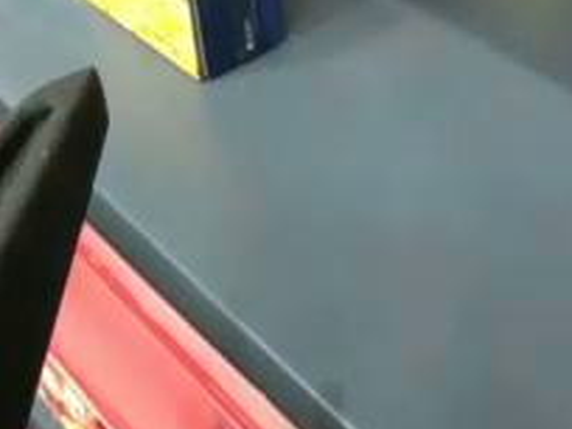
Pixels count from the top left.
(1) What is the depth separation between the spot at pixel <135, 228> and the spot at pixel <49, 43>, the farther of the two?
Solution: 64 millimeters
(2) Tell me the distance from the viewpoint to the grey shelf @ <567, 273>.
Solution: 219 millimeters
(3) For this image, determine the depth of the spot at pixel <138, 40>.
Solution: 311 millimeters
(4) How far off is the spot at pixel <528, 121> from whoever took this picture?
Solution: 257 millimeters
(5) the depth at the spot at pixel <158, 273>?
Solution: 248 millimeters
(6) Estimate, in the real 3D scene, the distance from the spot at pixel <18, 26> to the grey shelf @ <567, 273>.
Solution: 205 millimeters
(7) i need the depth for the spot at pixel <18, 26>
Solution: 321 millimeters
